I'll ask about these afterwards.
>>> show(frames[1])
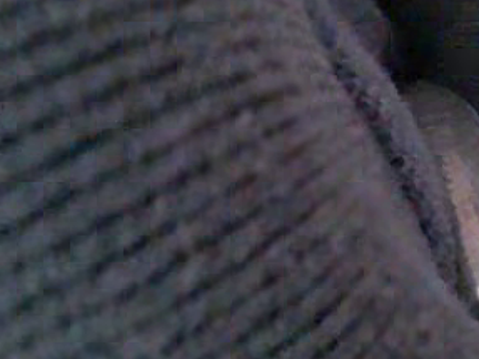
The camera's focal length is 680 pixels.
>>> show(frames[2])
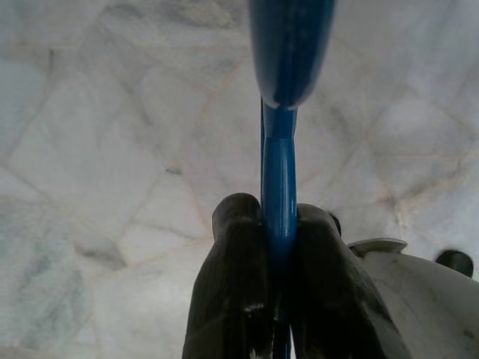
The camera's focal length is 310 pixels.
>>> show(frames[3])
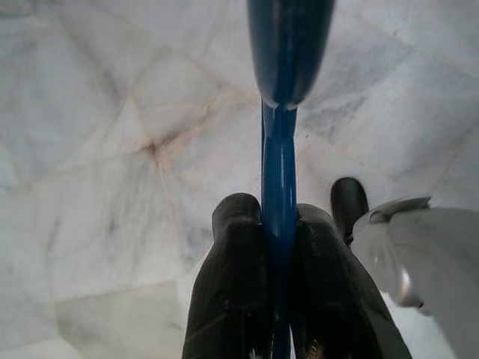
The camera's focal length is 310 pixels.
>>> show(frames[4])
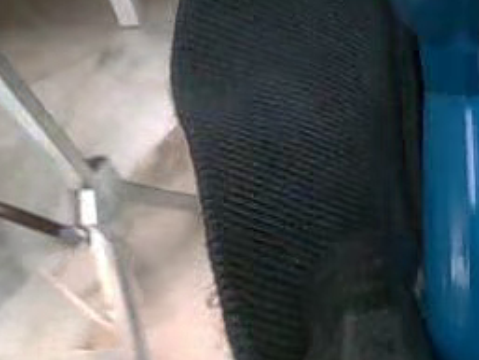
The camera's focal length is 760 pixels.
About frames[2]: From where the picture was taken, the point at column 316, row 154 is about 64 cm away.
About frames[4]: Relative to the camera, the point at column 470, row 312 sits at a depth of 7 cm.
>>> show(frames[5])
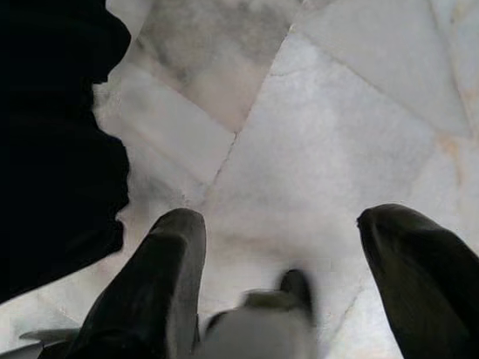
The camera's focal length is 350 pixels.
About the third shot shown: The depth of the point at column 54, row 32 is 83 cm.
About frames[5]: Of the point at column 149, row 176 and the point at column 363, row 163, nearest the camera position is the point at column 363, row 163.
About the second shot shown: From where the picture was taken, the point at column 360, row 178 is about 64 cm away.
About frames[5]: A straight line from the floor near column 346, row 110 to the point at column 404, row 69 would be 12 cm long.
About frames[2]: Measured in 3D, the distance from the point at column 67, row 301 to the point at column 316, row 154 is 66 cm.
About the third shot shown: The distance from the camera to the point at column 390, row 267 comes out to 26 cm.
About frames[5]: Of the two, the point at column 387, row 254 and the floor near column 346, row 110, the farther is the floor near column 346, row 110.
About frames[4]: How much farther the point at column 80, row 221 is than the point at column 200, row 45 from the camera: 60 cm.
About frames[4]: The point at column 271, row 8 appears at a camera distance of 12 cm.
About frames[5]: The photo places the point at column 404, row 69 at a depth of 61 cm.
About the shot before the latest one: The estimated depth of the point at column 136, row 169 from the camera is 120 cm.
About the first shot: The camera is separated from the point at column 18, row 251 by 7 cm.
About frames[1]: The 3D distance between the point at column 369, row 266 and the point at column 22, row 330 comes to 4 cm.
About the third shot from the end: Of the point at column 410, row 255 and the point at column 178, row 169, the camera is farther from the point at column 178, row 169.
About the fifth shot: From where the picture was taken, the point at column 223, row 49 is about 70 cm away.
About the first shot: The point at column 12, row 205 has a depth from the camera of 7 cm.
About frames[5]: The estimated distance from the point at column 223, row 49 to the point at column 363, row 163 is 35 cm.
